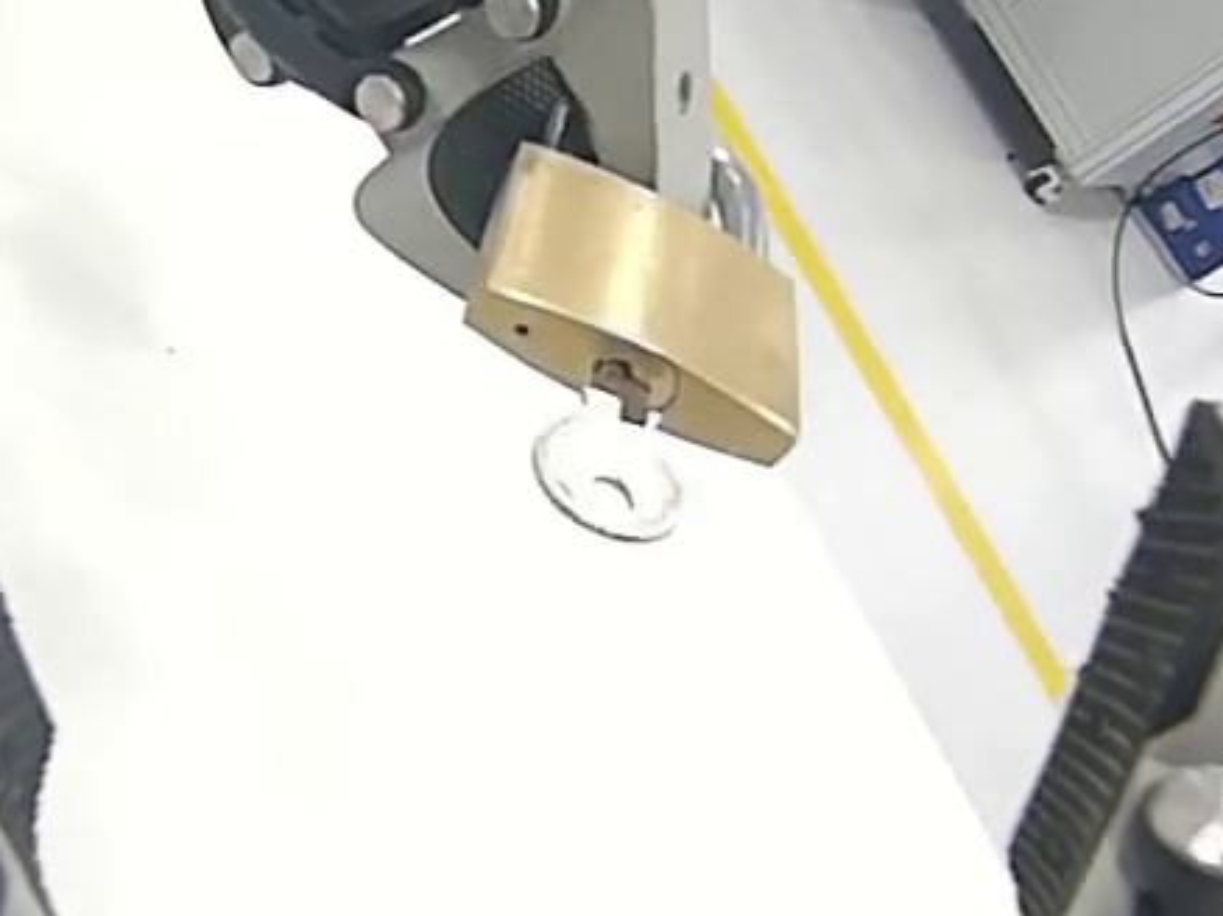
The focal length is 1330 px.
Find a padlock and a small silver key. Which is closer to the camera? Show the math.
Padlock: pixel (643, 330), depth: about 16.8 cm
Small silver key: pixel (618, 473), depth: about 47.8 cm
Depths: 16.8 < 47.8
Closer: padlock
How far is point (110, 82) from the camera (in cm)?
41.1
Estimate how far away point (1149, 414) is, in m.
2.97
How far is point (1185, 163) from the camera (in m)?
3.53
